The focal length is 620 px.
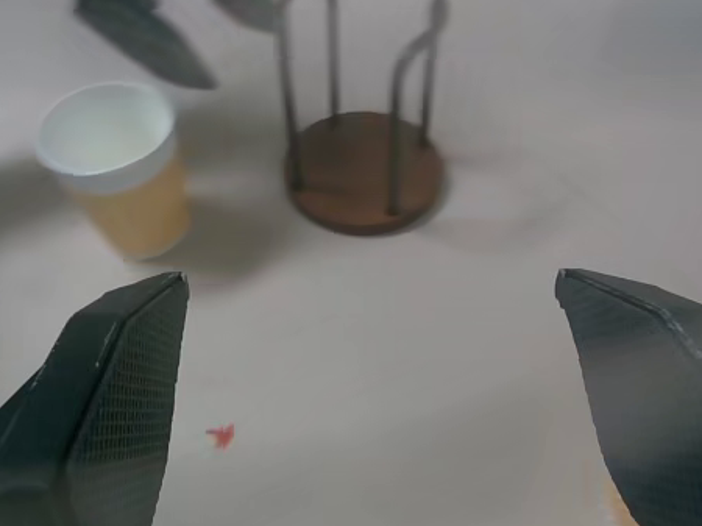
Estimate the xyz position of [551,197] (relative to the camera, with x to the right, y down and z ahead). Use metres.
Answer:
(0.125, -0.041, 0.393)

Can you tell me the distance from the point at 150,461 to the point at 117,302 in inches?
0.84

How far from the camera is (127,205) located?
0.319 metres

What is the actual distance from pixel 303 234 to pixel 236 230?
0.041 metres

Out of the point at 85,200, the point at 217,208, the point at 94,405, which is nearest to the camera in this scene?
the point at 94,405

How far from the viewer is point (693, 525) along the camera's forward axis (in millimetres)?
72

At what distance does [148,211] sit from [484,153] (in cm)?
22.0

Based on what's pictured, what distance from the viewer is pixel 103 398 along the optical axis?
6.6 centimetres

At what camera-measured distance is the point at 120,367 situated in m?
0.071

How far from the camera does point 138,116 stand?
1.063ft

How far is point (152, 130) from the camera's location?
12.73 inches

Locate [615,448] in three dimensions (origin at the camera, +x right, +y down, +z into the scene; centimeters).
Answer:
(3.6, 2.5, 8.7)

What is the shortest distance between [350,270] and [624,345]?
0.909ft

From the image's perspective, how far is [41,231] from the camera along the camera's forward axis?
1.236ft

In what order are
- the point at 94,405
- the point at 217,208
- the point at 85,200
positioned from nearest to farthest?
1. the point at 94,405
2. the point at 85,200
3. the point at 217,208

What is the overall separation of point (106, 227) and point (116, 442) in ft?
0.946

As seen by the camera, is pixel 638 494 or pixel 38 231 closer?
pixel 638 494

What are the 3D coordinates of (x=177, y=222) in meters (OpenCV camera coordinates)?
(-0.103, -0.024, 0.359)

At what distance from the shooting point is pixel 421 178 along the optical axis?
1.293 feet

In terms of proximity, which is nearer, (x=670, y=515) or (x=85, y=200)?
(x=670, y=515)

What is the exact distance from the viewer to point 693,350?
0.238 feet

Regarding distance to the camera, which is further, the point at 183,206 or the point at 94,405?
the point at 183,206
